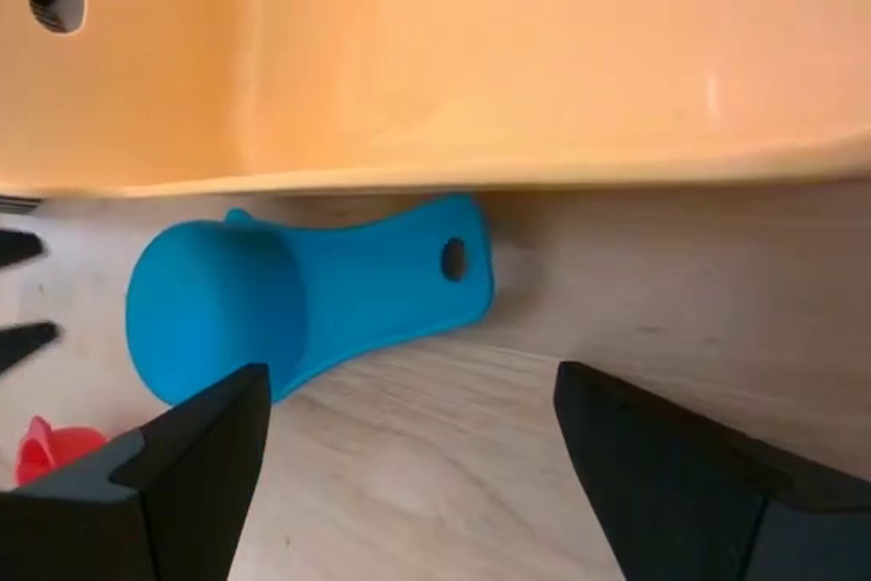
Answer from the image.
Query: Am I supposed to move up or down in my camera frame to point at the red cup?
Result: Aiming the end effector at the red cup requires, in the camera image, a move down.
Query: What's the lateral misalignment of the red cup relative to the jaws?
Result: Seen from the wrist camera, the red cup is offset from the fingertips by 13.5 centimetres to the left.
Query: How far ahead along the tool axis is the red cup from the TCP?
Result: In the pointing direction, the distance still to close between the jaws and the red cup is 7.7 centimetres.
